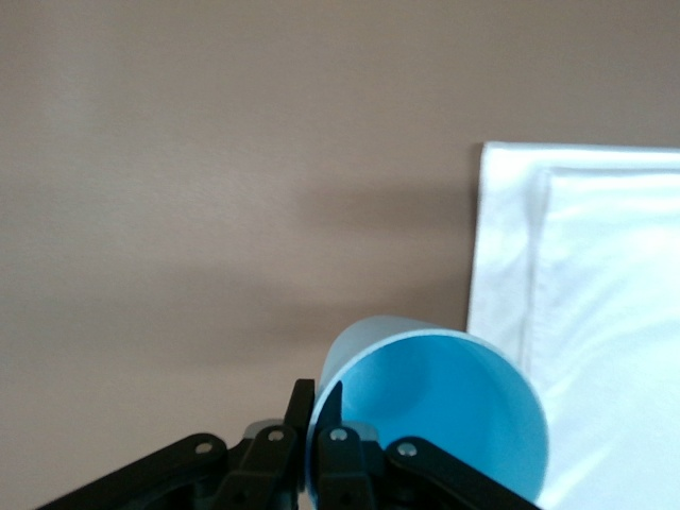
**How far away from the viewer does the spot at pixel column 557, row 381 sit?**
30.5 cm

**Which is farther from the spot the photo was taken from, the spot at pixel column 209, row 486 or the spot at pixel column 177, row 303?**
the spot at pixel column 177, row 303

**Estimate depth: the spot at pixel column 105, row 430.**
30.5 cm

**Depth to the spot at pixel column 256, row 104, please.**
27.8 cm

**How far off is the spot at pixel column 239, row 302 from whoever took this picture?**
29.5 cm

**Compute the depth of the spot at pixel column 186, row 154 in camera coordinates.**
28.1 cm

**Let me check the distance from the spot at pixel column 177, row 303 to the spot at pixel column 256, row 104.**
15.0 cm

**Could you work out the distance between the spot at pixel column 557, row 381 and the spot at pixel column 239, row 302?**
24.2 cm

